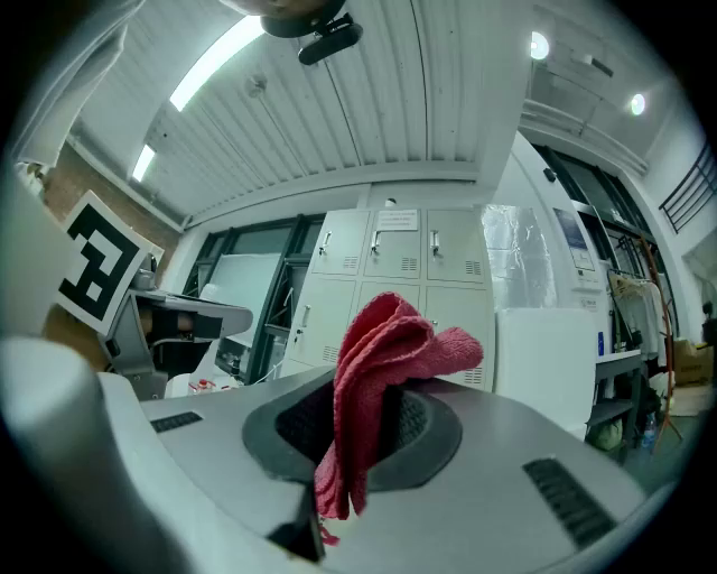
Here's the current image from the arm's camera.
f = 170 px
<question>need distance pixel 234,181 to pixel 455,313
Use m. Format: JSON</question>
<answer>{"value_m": 3.31}</answer>
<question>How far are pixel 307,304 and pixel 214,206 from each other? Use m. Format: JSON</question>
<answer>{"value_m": 3.71}</answer>
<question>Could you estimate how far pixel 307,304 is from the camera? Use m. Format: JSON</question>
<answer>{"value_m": 0.85}</answer>
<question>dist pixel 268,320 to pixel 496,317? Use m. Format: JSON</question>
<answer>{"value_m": 2.02}</answer>
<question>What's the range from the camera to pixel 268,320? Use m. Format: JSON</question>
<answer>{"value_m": 1.78}</answer>
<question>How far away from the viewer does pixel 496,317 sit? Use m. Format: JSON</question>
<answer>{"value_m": 0.59}</answer>
